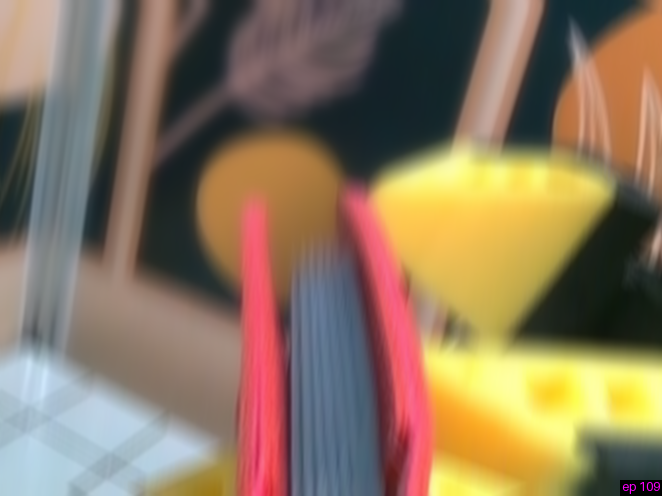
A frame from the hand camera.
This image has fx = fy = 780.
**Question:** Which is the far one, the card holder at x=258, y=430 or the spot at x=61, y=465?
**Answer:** the spot at x=61, y=465

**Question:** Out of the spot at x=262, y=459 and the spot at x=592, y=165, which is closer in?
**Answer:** the spot at x=262, y=459

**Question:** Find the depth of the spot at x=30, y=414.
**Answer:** roughly 758 millimetres

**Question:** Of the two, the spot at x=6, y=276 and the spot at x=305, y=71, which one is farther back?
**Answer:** the spot at x=6, y=276

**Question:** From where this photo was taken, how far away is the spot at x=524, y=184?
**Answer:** roughly 194 millimetres

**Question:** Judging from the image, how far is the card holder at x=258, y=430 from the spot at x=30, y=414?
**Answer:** roughly 760 millimetres

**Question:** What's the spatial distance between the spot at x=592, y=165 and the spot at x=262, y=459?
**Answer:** roughly 164 millimetres

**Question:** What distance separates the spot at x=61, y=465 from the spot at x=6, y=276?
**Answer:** roughly 258 millimetres

